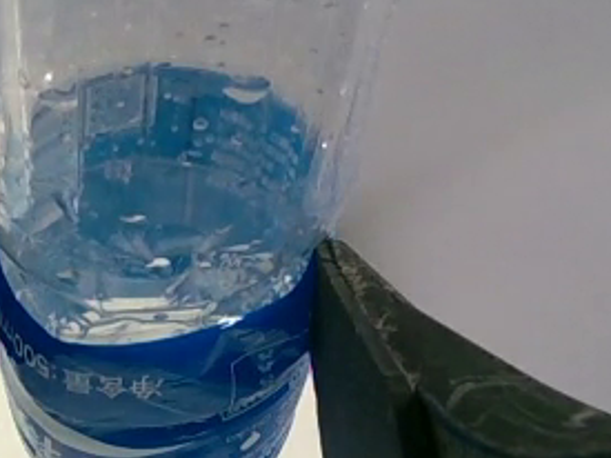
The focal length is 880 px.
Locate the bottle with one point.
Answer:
[161, 174]

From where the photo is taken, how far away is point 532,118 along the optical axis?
0.664m

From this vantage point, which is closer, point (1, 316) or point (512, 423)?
point (512, 423)

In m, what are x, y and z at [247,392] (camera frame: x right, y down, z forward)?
(-0.009, 0.024, 0.130)

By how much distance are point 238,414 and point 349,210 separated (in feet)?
2.001

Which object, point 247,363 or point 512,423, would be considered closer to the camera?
point 512,423

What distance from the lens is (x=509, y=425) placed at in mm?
75

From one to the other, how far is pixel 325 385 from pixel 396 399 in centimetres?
4.7

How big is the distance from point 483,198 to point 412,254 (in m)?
0.071

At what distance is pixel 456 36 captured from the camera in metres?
0.514

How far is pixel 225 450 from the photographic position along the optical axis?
135 mm

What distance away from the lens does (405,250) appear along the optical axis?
71.0cm

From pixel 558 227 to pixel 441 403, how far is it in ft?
1.942

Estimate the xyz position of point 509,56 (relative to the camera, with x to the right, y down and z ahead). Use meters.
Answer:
(0.128, -0.109, 0.565)

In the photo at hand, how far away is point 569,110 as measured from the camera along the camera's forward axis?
649 millimetres

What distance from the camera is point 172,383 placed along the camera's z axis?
0.400ft

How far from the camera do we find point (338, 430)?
0.402 feet
